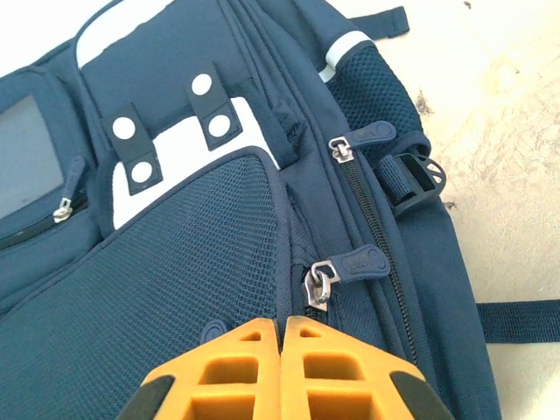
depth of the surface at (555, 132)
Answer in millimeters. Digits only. 225
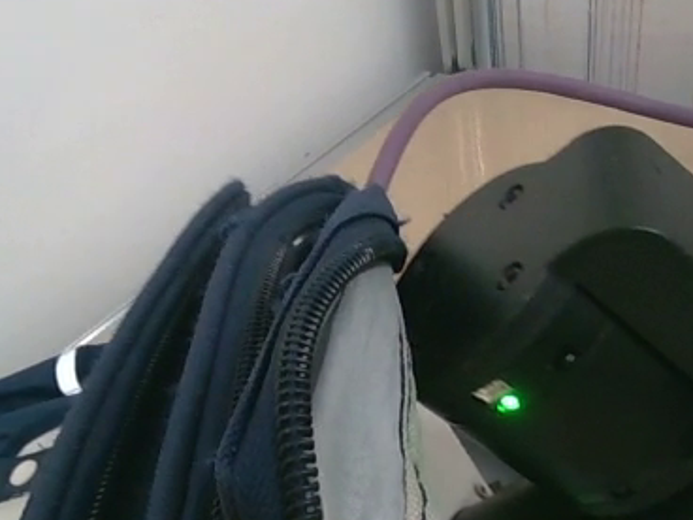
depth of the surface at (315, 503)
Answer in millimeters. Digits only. 83
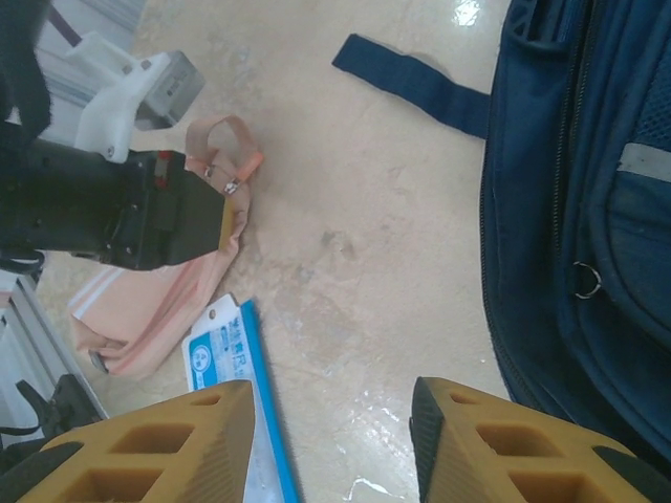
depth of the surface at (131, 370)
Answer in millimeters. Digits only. 342
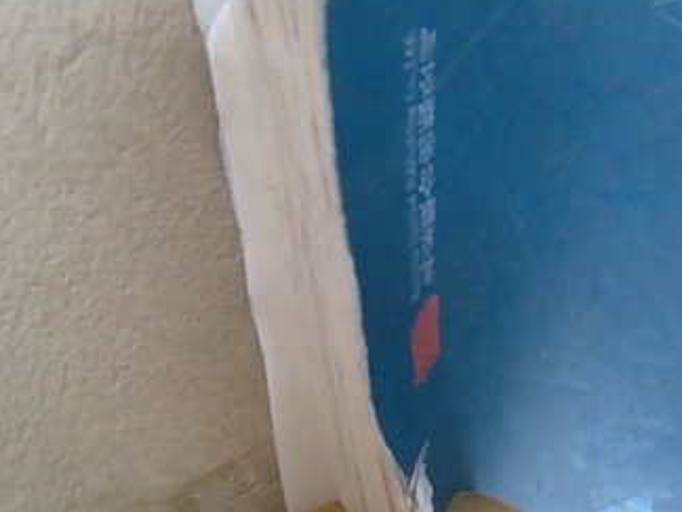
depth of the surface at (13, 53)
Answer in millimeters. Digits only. 66
